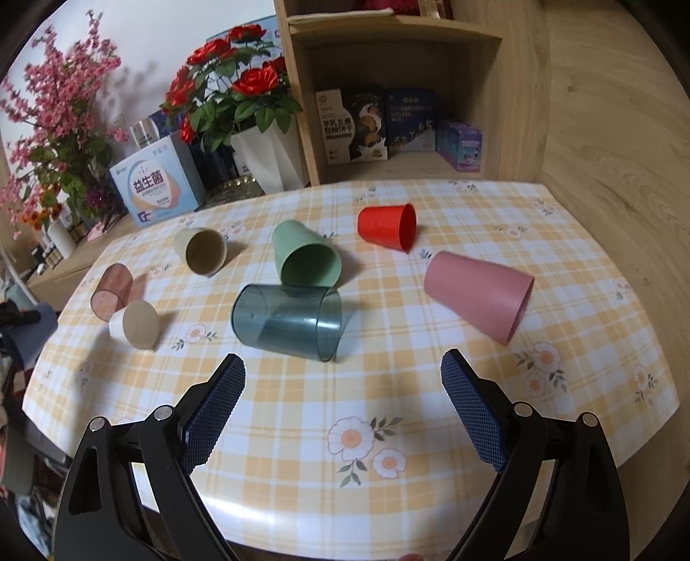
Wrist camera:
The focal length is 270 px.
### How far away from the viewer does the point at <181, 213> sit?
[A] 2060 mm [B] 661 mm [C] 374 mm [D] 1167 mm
[B] 661 mm

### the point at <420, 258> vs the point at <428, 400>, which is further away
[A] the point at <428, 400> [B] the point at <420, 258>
[B] the point at <420, 258>

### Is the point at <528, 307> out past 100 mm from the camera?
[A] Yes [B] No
[A] Yes

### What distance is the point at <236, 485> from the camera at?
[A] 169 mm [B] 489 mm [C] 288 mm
[A] 169 mm

